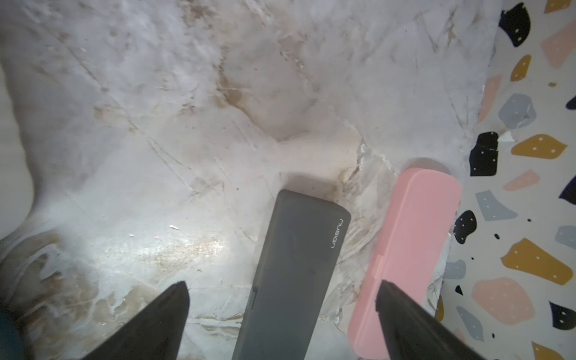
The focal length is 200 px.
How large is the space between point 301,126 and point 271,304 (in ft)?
0.51

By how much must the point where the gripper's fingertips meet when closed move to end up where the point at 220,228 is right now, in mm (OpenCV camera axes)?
(-59, -8, 93)

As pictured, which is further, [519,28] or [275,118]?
[519,28]

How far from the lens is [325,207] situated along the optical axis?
0.18 metres

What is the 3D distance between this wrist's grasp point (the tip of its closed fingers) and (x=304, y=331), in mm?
139

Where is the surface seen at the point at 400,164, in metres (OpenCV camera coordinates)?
(0.127, -0.014, 0.220)

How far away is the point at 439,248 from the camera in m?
0.23

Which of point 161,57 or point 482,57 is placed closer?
point 161,57

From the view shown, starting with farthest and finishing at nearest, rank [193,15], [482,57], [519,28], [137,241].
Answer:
[519,28] > [482,57] > [137,241] > [193,15]

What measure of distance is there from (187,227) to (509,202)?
0.38 meters

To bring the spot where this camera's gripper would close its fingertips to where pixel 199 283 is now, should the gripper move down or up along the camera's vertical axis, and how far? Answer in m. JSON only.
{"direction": "down", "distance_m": 0.043}

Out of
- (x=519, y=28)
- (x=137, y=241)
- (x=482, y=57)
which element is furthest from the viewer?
(x=519, y=28)

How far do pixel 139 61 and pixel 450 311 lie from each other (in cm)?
50.0

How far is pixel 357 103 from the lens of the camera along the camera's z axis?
195mm

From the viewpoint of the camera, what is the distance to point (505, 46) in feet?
0.84

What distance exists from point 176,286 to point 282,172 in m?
0.12

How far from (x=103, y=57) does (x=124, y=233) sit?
0.415 ft

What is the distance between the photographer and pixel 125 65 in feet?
0.49

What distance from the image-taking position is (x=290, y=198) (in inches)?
6.78

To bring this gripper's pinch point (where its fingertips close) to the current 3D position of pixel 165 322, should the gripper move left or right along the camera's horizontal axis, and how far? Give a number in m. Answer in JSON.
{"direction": "left", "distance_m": 0.047}

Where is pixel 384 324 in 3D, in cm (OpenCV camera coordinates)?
(4.5, 6.0, 9.0)

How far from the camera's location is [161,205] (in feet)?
0.57

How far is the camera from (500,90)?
0.860ft

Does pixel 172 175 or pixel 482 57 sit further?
pixel 482 57

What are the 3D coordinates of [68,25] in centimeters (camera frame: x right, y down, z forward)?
(-14.7, -9.8, 13.7)

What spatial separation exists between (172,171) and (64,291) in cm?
12.9

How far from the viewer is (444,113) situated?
0.722ft
